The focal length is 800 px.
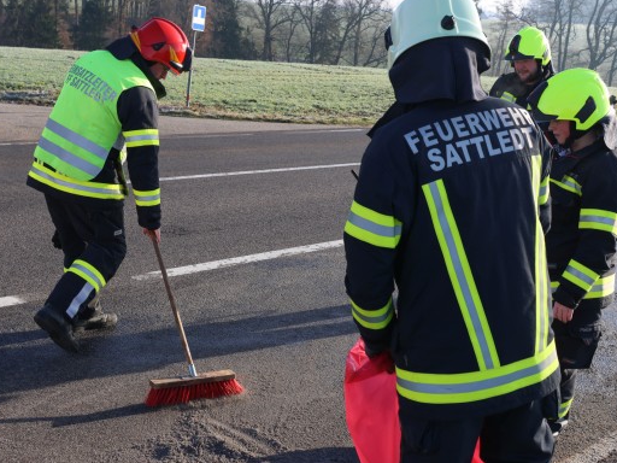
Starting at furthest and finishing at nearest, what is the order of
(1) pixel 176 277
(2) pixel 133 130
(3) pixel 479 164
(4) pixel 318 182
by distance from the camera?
(4) pixel 318 182, (1) pixel 176 277, (2) pixel 133 130, (3) pixel 479 164

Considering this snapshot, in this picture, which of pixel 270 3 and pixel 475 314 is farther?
pixel 270 3

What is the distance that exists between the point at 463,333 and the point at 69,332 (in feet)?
9.70

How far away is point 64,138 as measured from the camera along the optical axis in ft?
15.7

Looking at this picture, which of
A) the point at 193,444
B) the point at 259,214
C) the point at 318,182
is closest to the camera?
the point at 193,444

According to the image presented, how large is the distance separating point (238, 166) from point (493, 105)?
30.3 ft

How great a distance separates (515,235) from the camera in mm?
2421

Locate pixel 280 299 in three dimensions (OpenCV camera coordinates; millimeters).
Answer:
(-218, 524, 6153)

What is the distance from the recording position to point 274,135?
1577 centimetres

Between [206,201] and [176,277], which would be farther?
[206,201]

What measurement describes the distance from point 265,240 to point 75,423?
383cm

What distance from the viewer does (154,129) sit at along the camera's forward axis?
15.4ft

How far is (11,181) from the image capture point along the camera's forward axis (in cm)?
958

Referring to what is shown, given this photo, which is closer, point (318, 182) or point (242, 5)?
point (318, 182)

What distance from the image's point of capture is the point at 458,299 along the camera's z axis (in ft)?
7.79

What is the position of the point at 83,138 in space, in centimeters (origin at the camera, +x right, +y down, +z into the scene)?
(-133, -55, 473)

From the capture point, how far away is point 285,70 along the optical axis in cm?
4189

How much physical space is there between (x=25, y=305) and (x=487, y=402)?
13.4 ft

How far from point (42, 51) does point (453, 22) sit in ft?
139

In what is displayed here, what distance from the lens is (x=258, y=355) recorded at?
5116 mm

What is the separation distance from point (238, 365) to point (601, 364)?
94.1 inches

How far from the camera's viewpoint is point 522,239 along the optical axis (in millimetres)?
2443

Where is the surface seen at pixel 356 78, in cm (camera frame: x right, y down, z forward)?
(232, -744, 3908)
